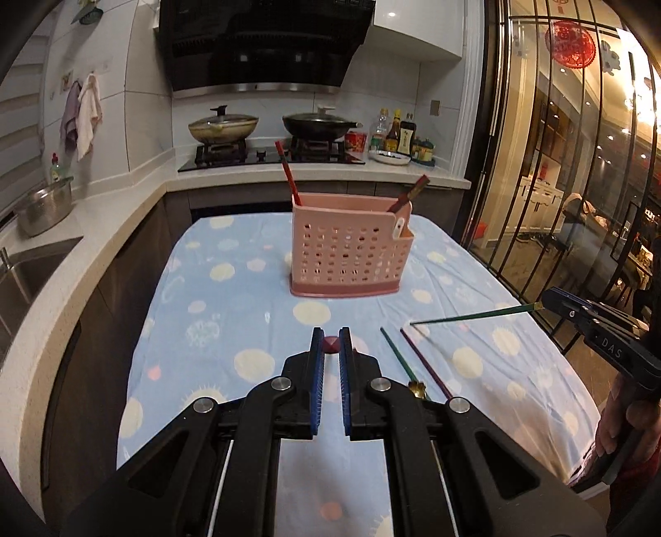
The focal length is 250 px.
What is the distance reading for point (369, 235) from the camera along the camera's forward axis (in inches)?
13.69

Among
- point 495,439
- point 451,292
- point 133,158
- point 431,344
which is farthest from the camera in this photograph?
point 133,158

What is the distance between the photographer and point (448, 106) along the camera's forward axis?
1.062 m

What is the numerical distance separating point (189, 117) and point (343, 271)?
129.5cm

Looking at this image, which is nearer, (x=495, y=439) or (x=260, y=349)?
(x=495, y=439)

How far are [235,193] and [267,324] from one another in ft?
2.105

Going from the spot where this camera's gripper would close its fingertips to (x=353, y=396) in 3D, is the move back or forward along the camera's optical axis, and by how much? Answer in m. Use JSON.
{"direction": "back", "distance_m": 0.058}

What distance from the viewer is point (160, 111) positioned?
81.7 cm

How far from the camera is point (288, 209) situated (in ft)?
3.039

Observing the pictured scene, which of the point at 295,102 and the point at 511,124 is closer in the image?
the point at 295,102

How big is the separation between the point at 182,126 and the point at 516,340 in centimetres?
159.5

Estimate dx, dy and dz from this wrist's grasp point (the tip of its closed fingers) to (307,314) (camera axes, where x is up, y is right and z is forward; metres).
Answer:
(-0.031, -0.034, 0.231)

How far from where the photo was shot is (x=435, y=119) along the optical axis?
47.11 inches

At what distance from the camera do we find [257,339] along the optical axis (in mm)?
313

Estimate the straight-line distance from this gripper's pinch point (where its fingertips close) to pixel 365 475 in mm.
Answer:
176

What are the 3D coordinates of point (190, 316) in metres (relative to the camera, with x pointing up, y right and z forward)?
(-0.069, -0.205, 0.326)

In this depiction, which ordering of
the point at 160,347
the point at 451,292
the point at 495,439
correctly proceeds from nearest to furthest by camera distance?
the point at 495,439 < the point at 160,347 < the point at 451,292

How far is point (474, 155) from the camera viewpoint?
3.391ft

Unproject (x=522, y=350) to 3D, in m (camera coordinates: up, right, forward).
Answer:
(-0.138, 0.323, 0.324)

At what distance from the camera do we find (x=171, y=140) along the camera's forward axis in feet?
3.452

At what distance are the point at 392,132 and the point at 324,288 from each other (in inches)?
47.17

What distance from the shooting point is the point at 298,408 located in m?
0.069

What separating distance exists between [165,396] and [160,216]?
2.291ft

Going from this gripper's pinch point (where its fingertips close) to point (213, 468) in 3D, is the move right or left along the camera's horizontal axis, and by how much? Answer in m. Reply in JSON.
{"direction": "left", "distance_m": 0.030}

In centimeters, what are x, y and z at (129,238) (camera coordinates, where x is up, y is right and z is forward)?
(7.3, -49.4, 47.5)

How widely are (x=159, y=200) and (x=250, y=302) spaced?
612 mm

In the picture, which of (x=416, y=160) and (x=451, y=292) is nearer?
(x=451, y=292)
